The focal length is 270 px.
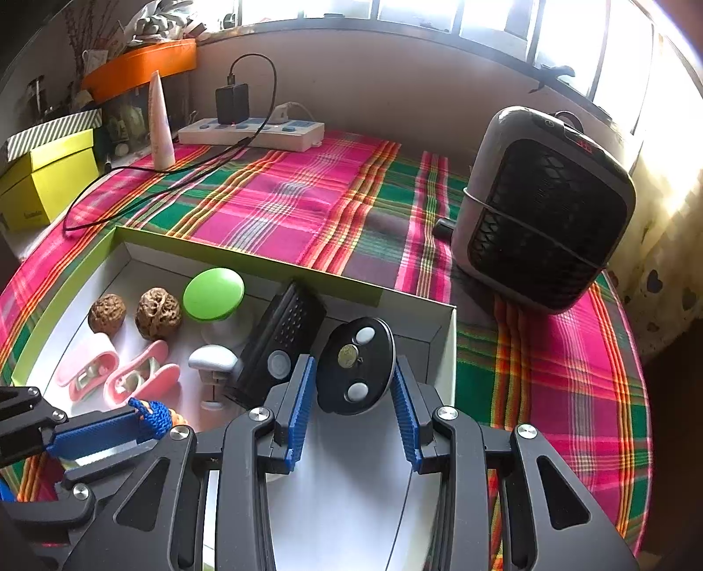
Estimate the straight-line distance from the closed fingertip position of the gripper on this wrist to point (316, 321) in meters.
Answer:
0.03

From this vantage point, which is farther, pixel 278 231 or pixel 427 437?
pixel 278 231

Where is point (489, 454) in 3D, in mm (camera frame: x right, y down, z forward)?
(41, 47, 62)

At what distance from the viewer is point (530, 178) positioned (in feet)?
0.39

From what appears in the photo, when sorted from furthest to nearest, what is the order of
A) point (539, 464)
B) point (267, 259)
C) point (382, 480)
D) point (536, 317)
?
point (536, 317) > point (267, 259) > point (382, 480) > point (539, 464)

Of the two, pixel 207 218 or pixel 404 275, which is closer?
pixel 404 275

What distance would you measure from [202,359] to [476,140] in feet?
1.60

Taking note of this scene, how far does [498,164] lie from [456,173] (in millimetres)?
234

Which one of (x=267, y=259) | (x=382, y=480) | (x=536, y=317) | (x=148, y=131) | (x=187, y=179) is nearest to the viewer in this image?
(x=382, y=480)

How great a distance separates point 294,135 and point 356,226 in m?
0.19

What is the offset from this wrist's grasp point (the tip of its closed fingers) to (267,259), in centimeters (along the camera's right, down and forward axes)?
(-4.2, -5.4, 0.2)

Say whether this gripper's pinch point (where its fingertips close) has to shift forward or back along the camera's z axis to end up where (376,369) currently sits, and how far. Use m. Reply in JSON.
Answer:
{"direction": "back", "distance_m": 0.026}

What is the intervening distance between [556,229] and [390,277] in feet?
0.38

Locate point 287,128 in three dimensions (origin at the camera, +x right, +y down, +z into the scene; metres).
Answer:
(-0.083, -0.220, 0.303)

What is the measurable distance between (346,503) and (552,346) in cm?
17.4

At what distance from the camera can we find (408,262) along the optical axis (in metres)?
0.19

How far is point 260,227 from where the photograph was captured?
20.3cm

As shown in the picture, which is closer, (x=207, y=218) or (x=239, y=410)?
(x=239, y=410)

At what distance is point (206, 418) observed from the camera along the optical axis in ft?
0.36

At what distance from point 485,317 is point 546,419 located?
0.08 meters

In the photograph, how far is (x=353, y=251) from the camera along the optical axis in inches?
7.67

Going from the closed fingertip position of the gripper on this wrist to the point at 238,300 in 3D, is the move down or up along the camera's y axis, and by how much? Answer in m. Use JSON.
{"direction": "up", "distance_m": 0.034}

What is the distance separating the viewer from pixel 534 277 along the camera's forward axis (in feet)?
0.49

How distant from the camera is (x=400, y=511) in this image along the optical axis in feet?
0.29

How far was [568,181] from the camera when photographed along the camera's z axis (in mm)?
105

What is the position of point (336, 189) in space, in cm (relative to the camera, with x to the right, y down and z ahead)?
(-1.3, -10.4, 25.3)

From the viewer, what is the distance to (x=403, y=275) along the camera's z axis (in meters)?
0.18
